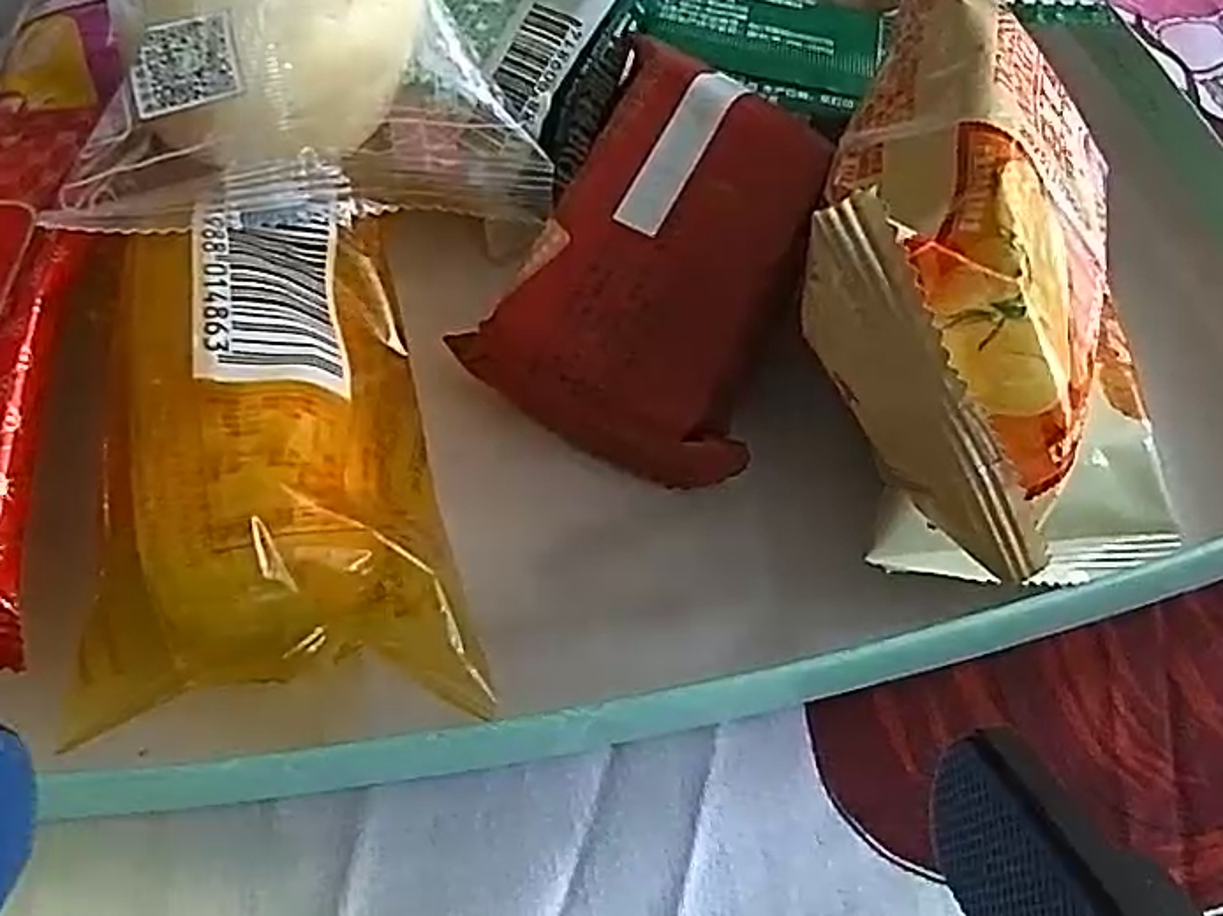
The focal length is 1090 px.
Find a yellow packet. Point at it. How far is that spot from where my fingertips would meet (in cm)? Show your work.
Where the fingertips would meet: pixel (483, 709), depth ≈ 12.9 cm
Yellow packet: pixel (263, 506), depth ≈ 14.8 cm
Forward = object depth - fingertip depth = 14.8 - 12.9 = 1.9 cm
Right of the fingertips ≈ -3.0 cm
Down from the fingertips ≈ -2.3 cm
Total distance = sqrt(forward^2 + right^2 + down^2) = sqrt(1.9^2 + (-3.0)^2 + (-2.3)^2) = 4.2 cm
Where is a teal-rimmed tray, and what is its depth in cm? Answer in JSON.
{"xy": [800, 679], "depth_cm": 14.9}
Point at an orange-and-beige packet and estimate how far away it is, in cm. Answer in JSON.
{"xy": [984, 296], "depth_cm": 13.0}
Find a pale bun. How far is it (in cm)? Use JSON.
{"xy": [277, 34], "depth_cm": 16.7}
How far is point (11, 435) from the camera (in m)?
0.16
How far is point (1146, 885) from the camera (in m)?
0.07
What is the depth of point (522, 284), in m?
0.18
